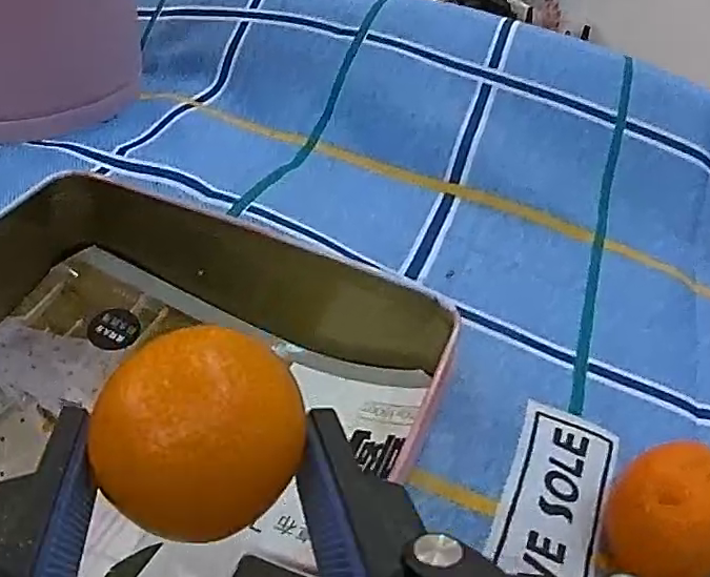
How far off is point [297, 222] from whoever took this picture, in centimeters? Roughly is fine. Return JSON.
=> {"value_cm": 28}
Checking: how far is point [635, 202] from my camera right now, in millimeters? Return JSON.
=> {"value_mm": 316}
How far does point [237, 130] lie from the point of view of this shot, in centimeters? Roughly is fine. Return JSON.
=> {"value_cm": 34}
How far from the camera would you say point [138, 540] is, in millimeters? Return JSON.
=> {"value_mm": 162}
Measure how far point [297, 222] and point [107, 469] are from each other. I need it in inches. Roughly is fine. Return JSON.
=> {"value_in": 7}
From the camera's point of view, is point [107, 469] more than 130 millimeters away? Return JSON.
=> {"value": false}
